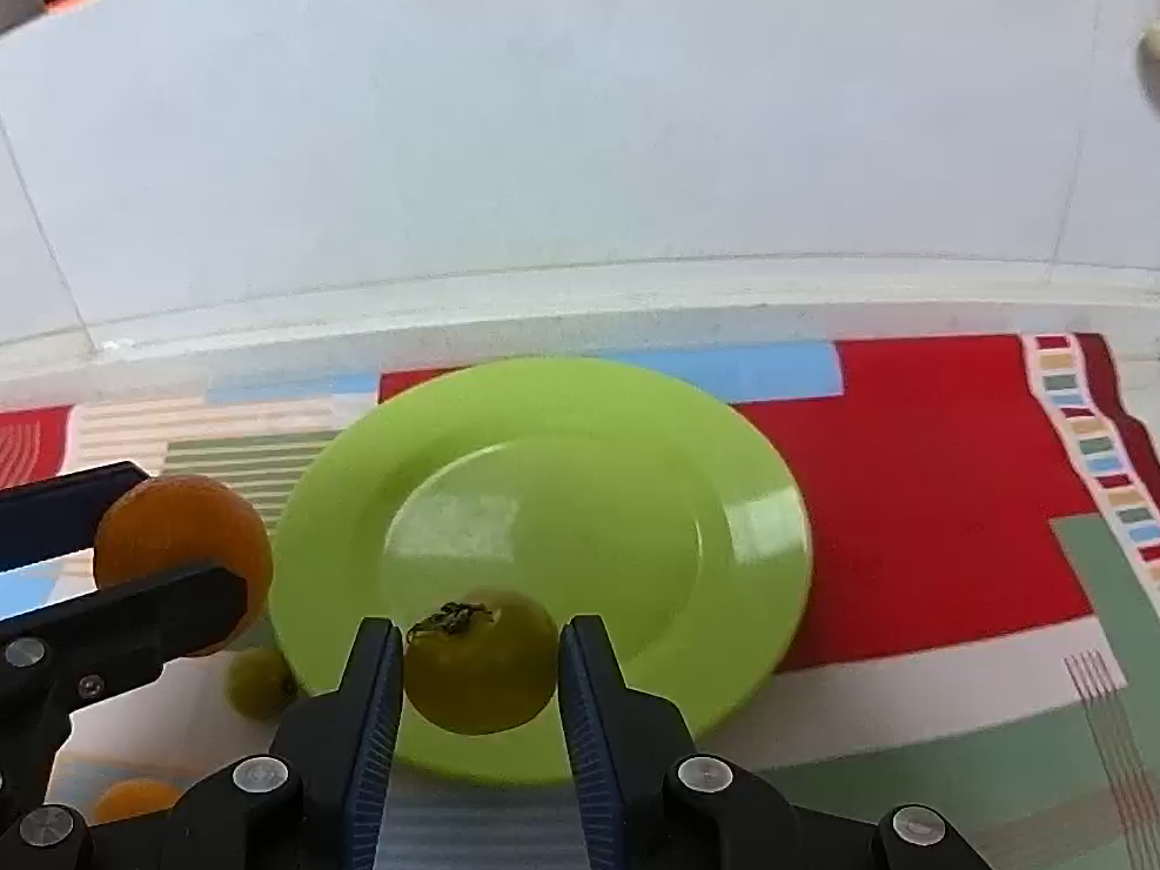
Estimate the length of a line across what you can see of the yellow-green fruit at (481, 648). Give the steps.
Real span ≈ 2.6 cm
Edges: (481, 590), (481, 735)
Span in the image = 735 − 590 = 145 px
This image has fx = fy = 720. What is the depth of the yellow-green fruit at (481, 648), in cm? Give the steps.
Depth = focal length × real span / span in the image = 720 × 2.6 / 145 = 12.9 cm
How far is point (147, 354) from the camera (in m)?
0.394
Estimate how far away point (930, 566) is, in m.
0.261
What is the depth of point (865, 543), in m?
0.276
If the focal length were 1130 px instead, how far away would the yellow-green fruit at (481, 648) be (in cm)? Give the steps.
Depth = focal length × real span / span in the image = 1130 × 2.6 / 145 = 20.3 cm
